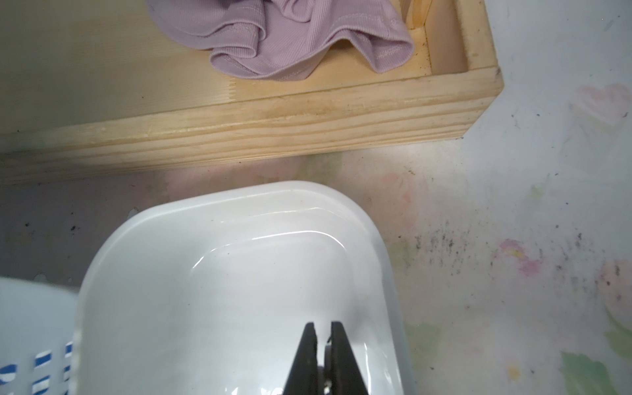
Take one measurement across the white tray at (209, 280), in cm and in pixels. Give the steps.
True span ≈ 15.7 cm
Opposite edges: (81, 288), (394, 288)
Apparent span = 394 − 81 = 313 px
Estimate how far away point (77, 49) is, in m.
0.240
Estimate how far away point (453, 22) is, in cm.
14.5
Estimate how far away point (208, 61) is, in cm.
21.1
